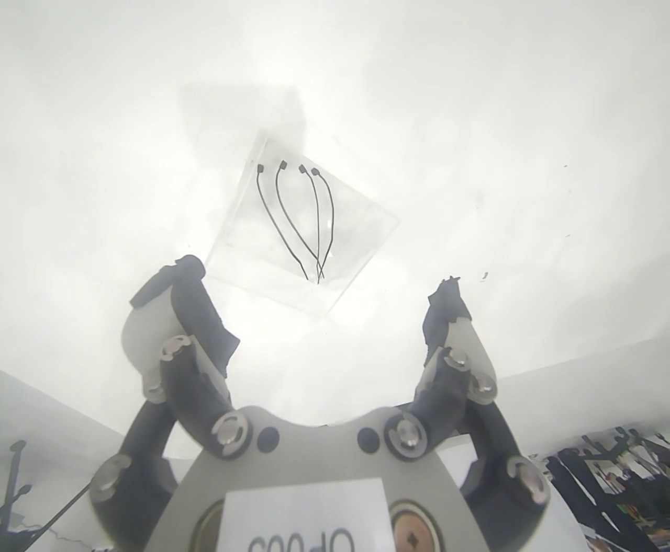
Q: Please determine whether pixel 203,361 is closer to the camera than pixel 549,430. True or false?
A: true
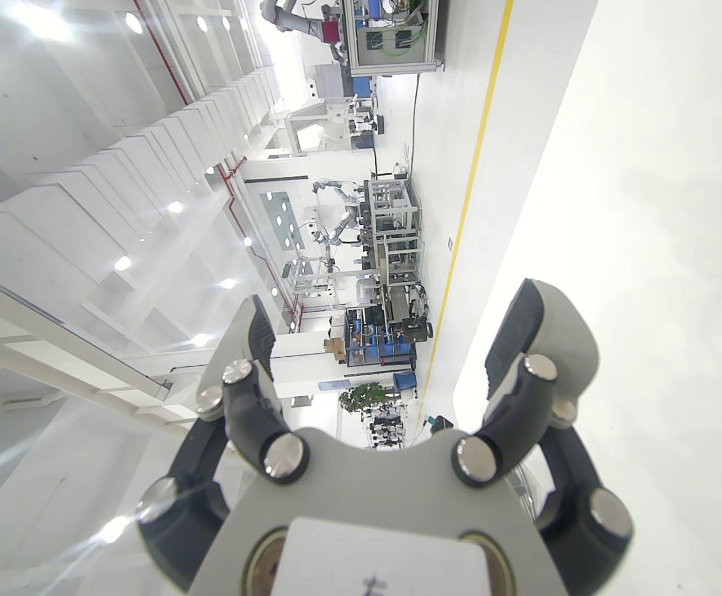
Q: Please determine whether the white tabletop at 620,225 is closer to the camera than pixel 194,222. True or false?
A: true
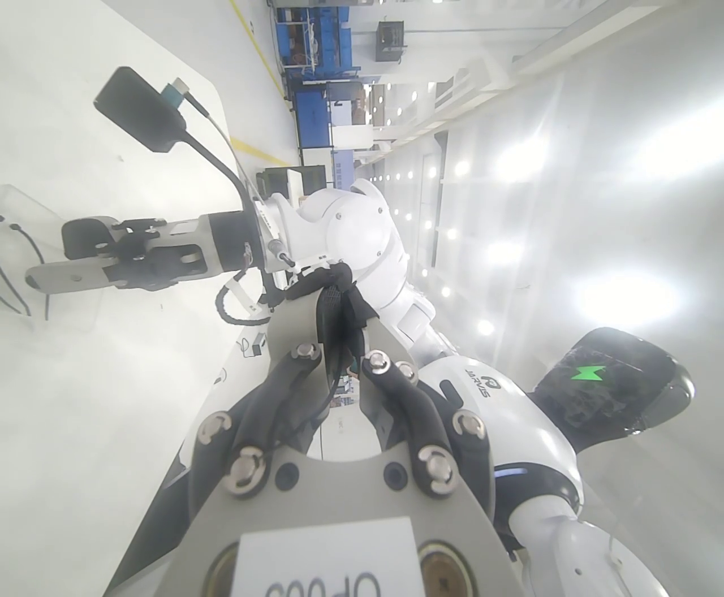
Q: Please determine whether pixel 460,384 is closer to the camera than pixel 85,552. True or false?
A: false
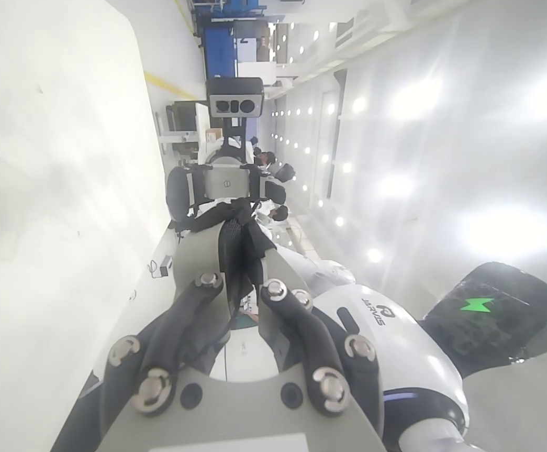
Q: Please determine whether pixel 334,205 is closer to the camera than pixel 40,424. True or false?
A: false
